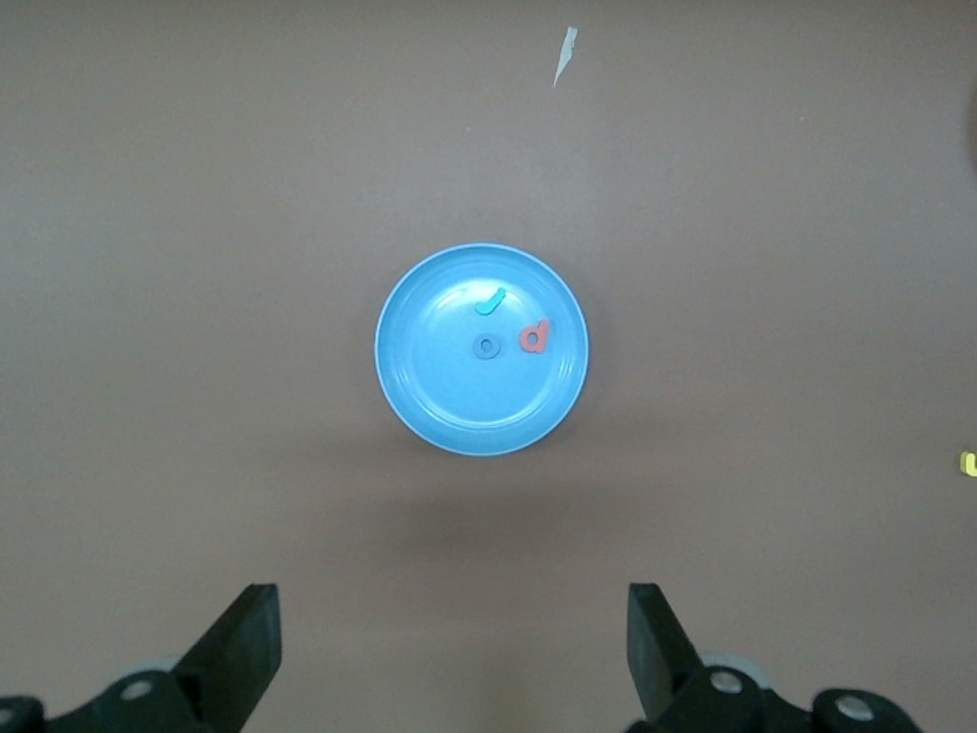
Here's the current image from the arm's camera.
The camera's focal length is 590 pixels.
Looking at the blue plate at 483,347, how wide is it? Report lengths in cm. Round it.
20
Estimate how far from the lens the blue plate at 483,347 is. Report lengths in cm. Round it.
56
